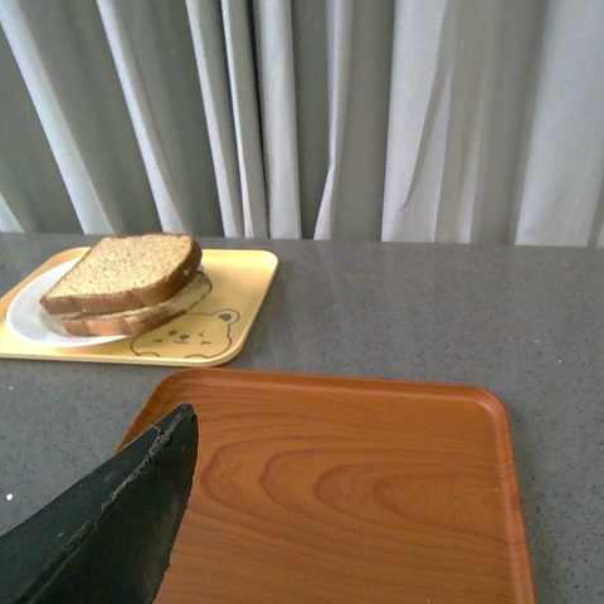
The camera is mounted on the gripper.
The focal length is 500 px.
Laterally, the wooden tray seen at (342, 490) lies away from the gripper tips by 24 mm left.
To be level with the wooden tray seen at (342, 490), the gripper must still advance 173 mm.
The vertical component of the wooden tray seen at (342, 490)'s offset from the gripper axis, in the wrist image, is 227 mm down.
